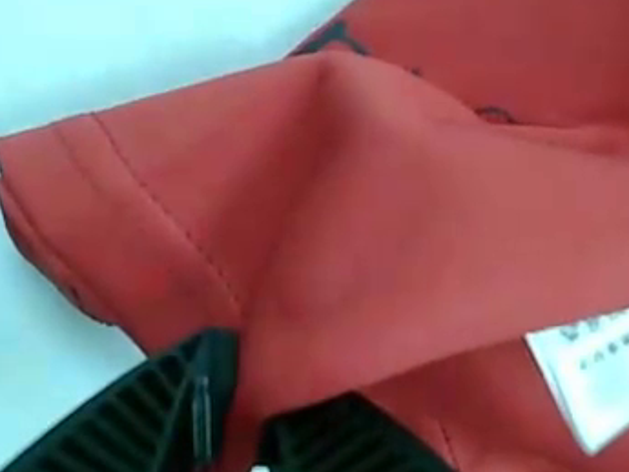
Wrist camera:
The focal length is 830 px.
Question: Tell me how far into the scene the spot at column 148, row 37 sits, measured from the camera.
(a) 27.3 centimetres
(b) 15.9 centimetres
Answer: b

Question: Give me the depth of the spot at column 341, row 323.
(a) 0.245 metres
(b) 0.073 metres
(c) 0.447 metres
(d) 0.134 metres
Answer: d

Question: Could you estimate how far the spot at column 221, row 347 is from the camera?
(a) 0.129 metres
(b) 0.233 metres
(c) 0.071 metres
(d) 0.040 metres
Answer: a

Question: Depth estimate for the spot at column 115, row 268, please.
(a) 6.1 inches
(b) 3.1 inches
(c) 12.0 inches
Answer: a

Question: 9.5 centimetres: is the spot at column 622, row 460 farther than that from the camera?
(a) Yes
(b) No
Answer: a

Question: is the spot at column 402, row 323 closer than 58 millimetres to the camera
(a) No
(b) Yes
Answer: a

